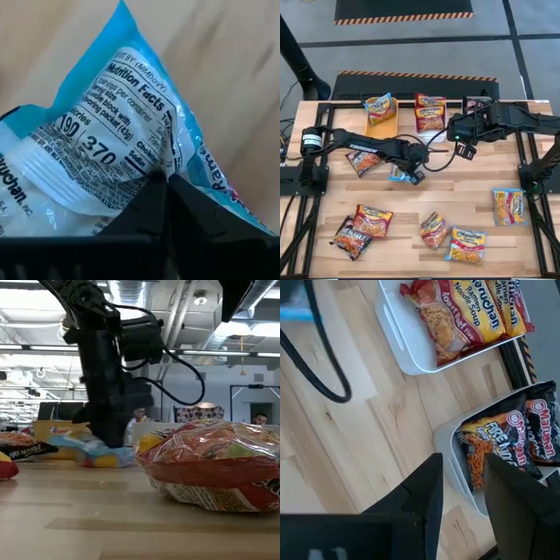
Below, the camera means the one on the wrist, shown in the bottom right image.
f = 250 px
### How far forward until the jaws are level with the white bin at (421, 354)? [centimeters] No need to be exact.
Roughly 30 cm

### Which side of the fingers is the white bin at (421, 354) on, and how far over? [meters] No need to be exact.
Left by 0.04 m

